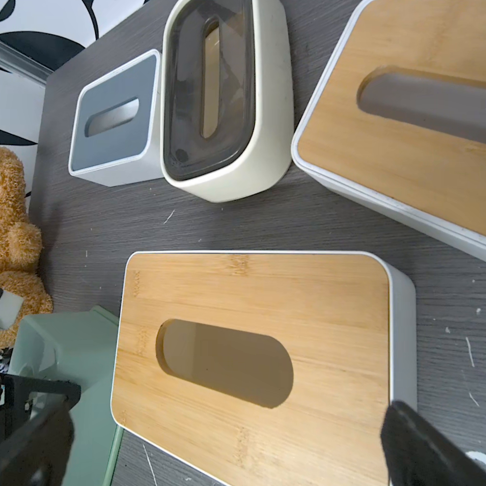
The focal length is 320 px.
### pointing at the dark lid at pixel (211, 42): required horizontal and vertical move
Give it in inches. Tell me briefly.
Jog 0.9 inches left and 3.9 inches up.

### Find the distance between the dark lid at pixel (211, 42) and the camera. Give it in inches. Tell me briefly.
Its depth is about 12.0 inches.

